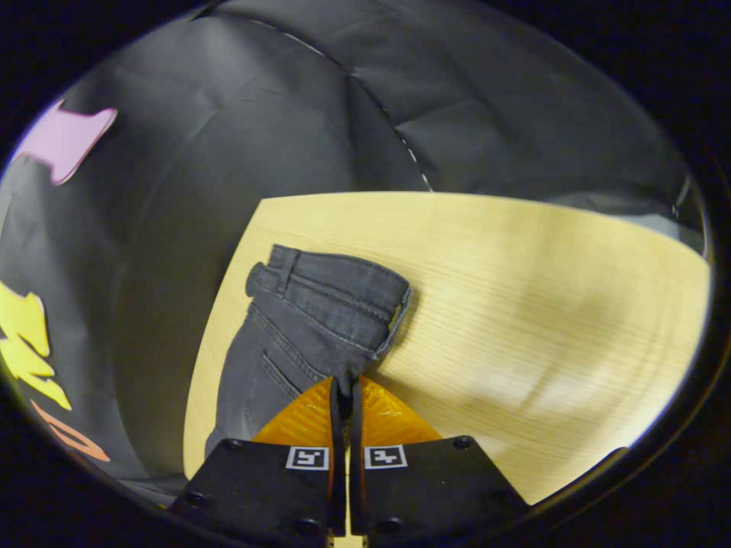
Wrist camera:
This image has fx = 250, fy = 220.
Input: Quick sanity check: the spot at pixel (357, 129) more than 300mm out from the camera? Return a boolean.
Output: true
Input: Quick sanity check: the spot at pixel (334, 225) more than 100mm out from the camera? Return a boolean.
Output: true
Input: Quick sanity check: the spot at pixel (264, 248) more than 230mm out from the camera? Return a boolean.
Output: true
